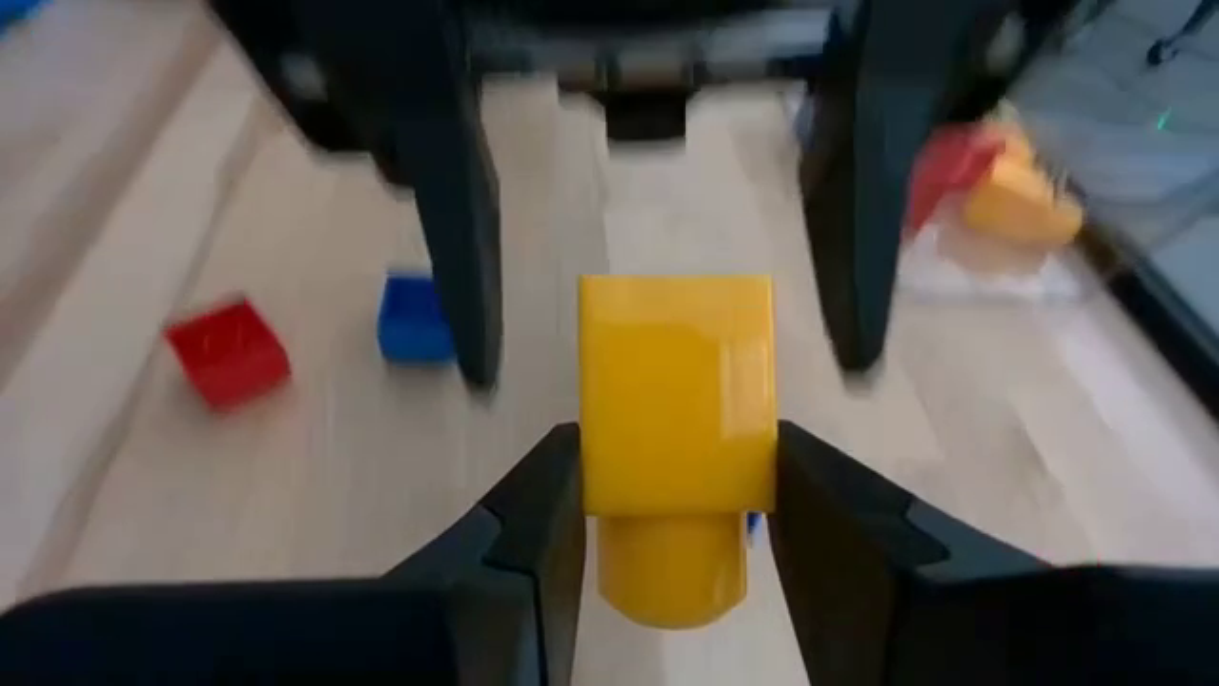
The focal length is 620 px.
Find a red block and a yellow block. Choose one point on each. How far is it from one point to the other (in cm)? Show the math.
Red block: pixel (225, 343), depth ≈ 22.7 cm
Yellow block: pixel (679, 422), depth ≈ 9.7 cm
Offset across the image ≈ 15.4 cm
Depth offset = 22.7 - 9.7 = 13.0 cm
Total distance = √(offset across the image² + depth offset²) = √(15.4² + 13.0²) = 20.2 cm
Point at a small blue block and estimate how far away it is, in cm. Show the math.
Pixel: (412, 330)
Edges: (416, 275), (416, 363)
Span in the image = 363 - 275 = 88 px
Real span ≈ 3.7 cm
Distance from the camera = focal length · real span / span in the image = 620 · 3.7 / 88 = 26.1 cm
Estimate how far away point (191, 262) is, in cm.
27.3
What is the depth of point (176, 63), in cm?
36.6
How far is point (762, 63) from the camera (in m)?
0.140
